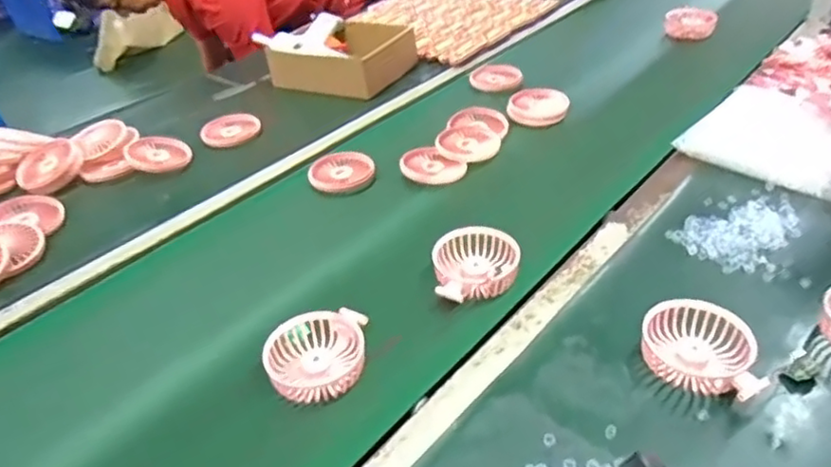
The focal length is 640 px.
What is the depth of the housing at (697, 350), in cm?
55.8
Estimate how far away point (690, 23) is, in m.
1.182
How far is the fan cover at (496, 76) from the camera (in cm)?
109.9
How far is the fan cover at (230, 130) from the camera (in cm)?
98.5
